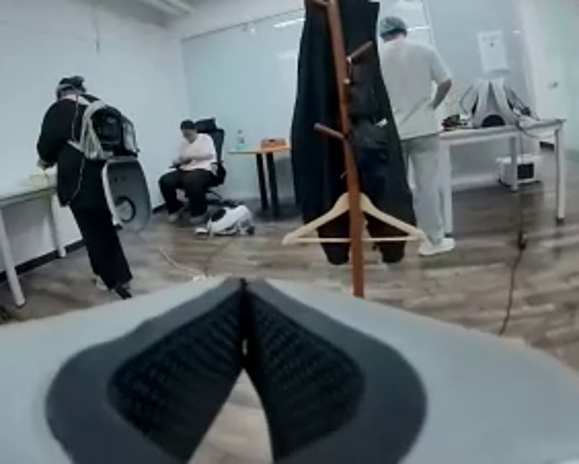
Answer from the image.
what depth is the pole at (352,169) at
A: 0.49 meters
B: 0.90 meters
B
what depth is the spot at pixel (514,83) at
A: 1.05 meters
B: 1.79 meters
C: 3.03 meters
C
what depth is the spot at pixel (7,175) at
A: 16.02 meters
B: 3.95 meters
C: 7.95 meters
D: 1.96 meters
D
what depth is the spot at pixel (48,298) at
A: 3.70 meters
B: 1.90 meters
B
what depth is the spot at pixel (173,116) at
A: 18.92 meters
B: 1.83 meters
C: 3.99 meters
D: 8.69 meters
C
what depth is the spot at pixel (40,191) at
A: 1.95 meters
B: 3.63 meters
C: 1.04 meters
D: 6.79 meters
A
